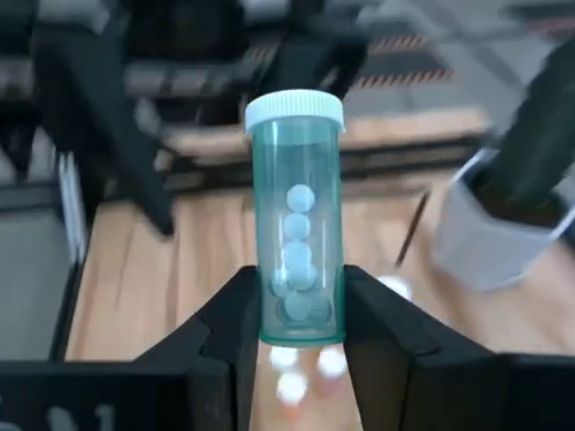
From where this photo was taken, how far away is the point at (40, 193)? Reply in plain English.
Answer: That's 61.6 cm.
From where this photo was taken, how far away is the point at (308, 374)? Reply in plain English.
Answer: That's 42.3 cm.
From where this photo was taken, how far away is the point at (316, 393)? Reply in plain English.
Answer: That's 41.0 cm.
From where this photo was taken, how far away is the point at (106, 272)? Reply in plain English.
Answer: That's 54.9 cm.
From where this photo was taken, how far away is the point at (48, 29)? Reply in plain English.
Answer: That's 13.3 cm.
